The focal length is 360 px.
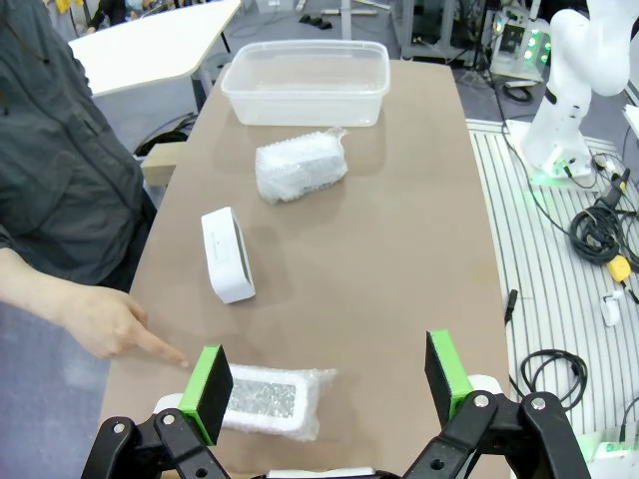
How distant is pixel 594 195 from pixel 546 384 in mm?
545

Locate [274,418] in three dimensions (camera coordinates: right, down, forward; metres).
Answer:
(-0.057, 0.204, 0.392)

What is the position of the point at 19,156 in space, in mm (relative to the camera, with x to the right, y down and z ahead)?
(-449, -132, 391)

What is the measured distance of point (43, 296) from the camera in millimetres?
332

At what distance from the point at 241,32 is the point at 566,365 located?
11.162ft

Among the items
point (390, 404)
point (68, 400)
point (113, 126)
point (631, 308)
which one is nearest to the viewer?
point (390, 404)

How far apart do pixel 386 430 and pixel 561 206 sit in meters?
0.69

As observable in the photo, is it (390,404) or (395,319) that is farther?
(395,319)

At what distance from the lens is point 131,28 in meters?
1.14

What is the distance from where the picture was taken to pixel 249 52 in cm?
72.7

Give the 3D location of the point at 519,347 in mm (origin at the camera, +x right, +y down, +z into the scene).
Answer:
(370, 193, 594)

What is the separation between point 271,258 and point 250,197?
0.14 metres

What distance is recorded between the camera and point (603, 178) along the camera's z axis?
0.79 m

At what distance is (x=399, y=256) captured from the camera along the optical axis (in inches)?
22.02

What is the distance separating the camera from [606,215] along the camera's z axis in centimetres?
69.3

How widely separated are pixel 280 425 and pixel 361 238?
0.32 m

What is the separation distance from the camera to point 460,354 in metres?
0.47

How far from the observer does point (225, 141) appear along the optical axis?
0.71 metres

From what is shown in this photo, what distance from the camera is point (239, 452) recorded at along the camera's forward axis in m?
0.42

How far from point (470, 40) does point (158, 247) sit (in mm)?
2758

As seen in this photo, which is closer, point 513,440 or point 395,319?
point 513,440

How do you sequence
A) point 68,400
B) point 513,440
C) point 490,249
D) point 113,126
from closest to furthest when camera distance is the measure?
point 513,440
point 490,249
point 68,400
point 113,126

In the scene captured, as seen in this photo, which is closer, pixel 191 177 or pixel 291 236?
pixel 291 236
